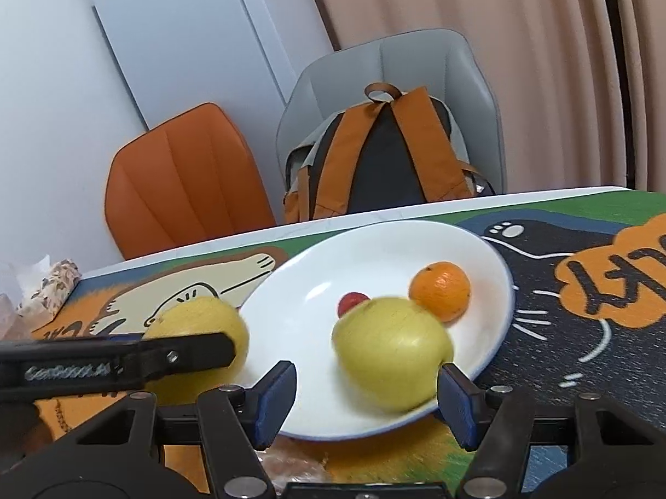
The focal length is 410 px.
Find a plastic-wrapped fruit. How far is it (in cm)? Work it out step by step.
Pixel: (392, 349)
Edge pixels: (355, 386), (433, 316)
Size in pixels = sqrt((433 - 355)**2 + (386 - 316)**2) = 105 px
Real size ~ 5.7 cm
Depth = focal length * real size / size in pixels = 410 * 5.7 / 105 = 22.3 cm
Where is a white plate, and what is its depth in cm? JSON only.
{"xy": [289, 314], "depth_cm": 33.3}
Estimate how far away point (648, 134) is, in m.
1.220
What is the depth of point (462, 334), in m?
0.269
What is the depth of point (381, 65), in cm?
78.0
